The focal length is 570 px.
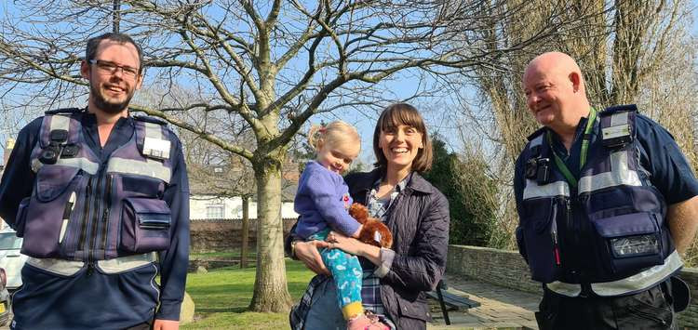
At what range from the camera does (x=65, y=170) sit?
2.43 m

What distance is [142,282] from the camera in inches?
99.6

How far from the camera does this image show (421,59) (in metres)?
9.57

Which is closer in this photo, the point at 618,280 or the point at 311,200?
the point at 618,280

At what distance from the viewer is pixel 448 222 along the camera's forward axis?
279 centimetres

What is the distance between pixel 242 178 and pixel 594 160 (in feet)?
60.9

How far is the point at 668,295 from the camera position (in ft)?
8.33

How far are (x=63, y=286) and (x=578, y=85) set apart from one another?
8.14 feet

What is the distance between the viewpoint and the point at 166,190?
107 inches

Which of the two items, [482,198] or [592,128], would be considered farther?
[482,198]

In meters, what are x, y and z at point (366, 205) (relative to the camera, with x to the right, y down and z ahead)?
(0.09, 0.22, 3.00)

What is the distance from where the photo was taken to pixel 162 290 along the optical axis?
2615mm

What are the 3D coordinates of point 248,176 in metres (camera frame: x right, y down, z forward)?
(-4.16, 0.46, 23.75)

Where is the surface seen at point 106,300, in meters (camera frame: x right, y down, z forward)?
(-1.03, 0.58, 2.42)

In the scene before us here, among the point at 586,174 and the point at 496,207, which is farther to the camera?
the point at 496,207

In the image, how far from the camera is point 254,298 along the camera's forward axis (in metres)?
11.0

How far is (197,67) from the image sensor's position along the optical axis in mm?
10562

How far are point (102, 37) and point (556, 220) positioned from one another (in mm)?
2264

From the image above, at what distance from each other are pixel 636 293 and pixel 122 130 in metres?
2.41

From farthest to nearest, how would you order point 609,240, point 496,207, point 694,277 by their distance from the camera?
point 496,207 > point 694,277 > point 609,240

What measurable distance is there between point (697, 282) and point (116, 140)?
774cm

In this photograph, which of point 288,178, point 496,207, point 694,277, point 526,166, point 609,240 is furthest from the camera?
point 288,178

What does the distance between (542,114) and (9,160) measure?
2470 mm
